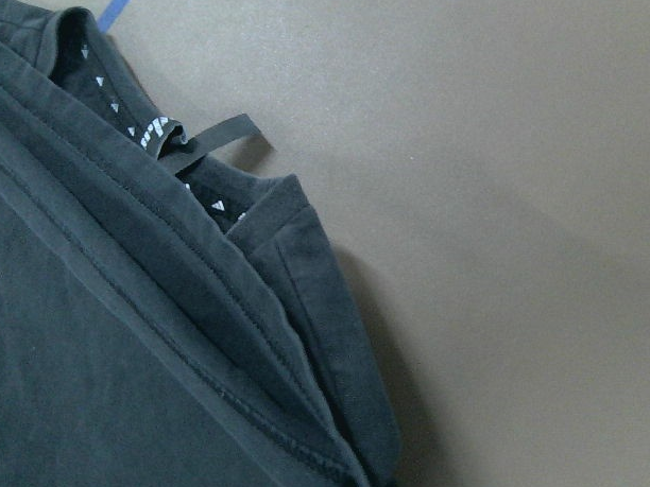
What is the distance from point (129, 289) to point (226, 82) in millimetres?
118

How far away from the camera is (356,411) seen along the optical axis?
0.201 meters

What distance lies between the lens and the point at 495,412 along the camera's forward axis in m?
0.208

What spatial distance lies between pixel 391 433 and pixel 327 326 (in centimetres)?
5.1

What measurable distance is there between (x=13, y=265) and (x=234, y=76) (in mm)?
156

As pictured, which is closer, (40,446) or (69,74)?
(40,446)

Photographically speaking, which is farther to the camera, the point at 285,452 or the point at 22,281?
the point at 22,281

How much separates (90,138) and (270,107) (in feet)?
0.304

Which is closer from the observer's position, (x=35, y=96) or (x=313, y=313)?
(x=313, y=313)

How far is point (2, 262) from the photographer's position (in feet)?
0.874

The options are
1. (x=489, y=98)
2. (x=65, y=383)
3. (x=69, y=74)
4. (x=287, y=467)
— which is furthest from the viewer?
(x=69, y=74)

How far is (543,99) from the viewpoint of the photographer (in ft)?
0.720

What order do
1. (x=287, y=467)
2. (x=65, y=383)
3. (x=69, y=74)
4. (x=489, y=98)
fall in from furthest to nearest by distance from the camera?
(x=69, y=74), (x=65, y=383), (x=489, y=98), (x=287, y=467)

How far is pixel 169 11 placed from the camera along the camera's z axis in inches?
10.80

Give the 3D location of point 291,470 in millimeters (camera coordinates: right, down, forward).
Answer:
(-13, 90, 194)

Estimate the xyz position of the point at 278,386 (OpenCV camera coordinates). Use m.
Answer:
(-0.019, 0.060, 0.207)

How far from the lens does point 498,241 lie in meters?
0.216

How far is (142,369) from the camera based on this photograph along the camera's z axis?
23.3cm

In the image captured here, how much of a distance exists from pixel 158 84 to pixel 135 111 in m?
0.021

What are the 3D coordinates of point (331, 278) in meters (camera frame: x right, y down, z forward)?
(0.003, 0.015, 0.211)

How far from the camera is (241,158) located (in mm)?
251

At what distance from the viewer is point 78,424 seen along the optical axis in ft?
0.813

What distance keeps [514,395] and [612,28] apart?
0.167 metres
